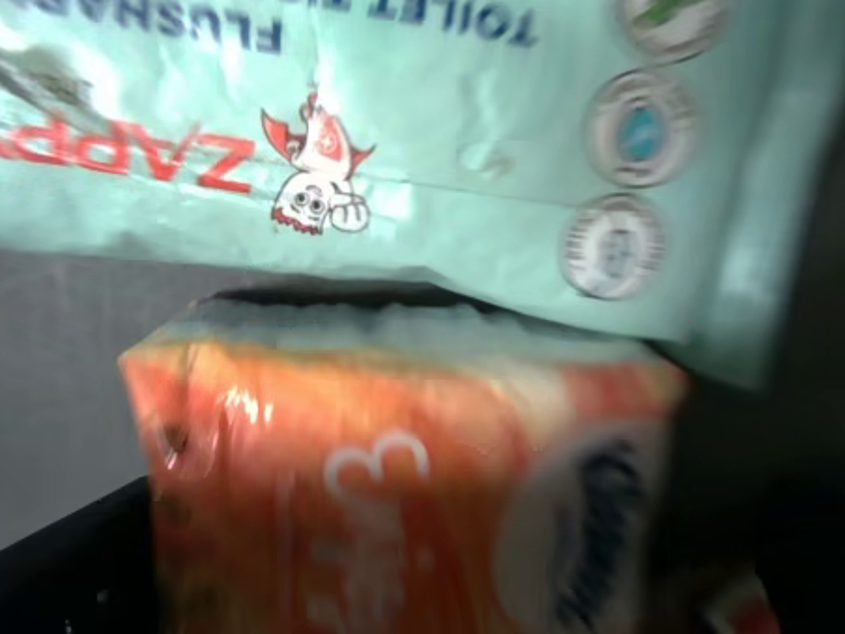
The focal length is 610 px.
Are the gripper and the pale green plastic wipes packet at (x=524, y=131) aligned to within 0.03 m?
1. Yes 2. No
2. No
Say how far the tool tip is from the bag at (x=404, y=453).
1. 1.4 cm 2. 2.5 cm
2. 2.5 cm
